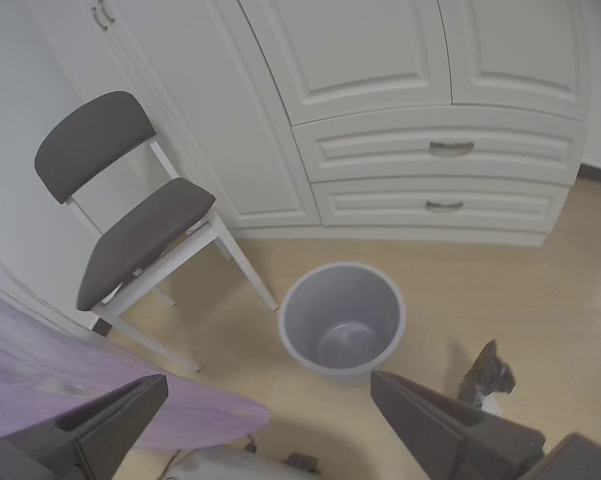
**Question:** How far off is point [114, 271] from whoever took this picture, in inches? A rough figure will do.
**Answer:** 13 inches

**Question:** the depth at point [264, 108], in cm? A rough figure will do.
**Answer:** 55 centimeters

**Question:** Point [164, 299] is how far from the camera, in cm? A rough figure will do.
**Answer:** 80 centimeters

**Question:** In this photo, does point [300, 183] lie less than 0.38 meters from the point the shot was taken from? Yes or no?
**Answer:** no

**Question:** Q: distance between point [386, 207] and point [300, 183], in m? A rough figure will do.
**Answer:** 0.28 meters

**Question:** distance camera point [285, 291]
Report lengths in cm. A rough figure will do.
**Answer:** 75 centimeters

